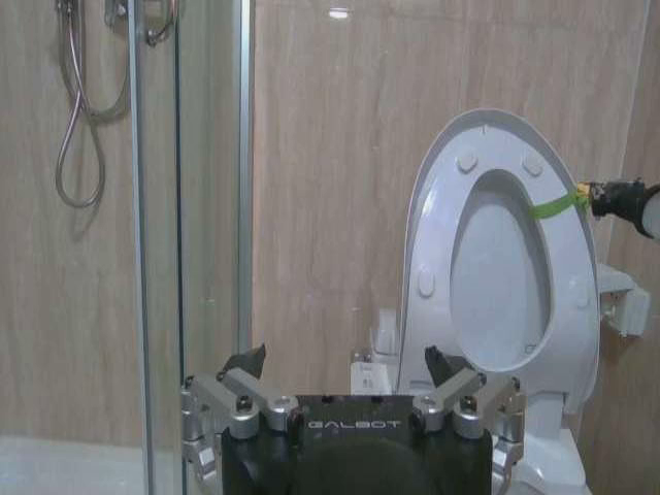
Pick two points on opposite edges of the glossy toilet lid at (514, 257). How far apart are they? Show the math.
Real size: about 36.9 cm
Edge pixels: (405, 251), (594, 263)
Apparent size = sqrt((594 - 405)^2 + (263 - 251)^2) = 189 px
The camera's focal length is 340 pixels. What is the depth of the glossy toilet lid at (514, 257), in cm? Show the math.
Depth = focal length * real size / apparent size = 340 * 36.9 / 189 = 66.4 cm
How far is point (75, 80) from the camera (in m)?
0.974
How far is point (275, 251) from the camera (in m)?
1.012
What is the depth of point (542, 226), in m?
0.662
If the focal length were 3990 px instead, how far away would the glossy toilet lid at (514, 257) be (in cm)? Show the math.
Depth = focal length * real size / apparent size = 3990 * 36.9 / 189 = 779.0 cm
